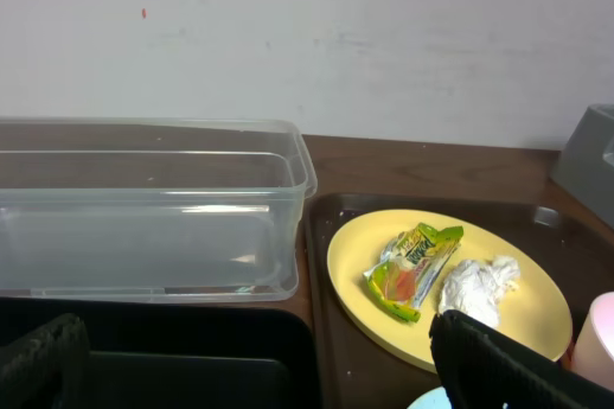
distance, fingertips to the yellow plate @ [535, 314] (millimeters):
303
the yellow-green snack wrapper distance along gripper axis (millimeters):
224
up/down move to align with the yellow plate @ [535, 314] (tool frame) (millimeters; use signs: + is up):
-142
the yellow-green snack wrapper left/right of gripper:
right
